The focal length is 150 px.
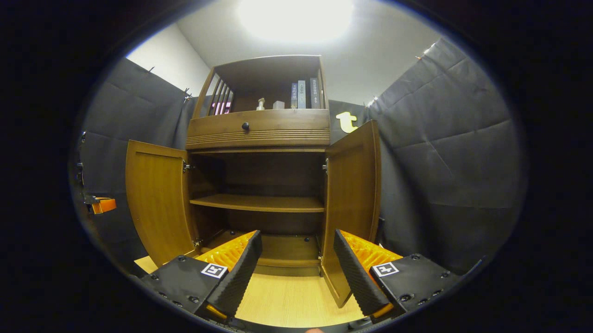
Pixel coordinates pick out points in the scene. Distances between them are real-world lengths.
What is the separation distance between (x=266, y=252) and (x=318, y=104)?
31.63 inches

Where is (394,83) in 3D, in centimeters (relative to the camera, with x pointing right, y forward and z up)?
(74.6, 77.6, 75.4)

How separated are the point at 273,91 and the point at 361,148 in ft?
2.82

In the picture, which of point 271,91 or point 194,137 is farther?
point 271,91

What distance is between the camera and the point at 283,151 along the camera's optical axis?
0.48 metres

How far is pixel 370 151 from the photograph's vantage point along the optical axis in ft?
0.67

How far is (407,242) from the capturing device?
0.65 m

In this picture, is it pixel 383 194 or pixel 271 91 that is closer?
pixel 271 91

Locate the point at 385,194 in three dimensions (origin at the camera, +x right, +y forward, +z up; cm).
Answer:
(67.1, 98.3, -21.2)

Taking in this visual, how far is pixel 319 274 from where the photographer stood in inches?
19.93

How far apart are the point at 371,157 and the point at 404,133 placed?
85.4cm

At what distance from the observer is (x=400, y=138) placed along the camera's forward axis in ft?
2.70

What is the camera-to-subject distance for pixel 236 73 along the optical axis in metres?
0.63

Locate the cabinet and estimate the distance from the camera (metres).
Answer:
(259, 134), 0.474 metres

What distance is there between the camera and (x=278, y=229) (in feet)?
2.74

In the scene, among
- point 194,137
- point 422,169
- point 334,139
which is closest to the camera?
point 194,137

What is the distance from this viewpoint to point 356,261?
81 mm

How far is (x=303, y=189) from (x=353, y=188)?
1.753ft
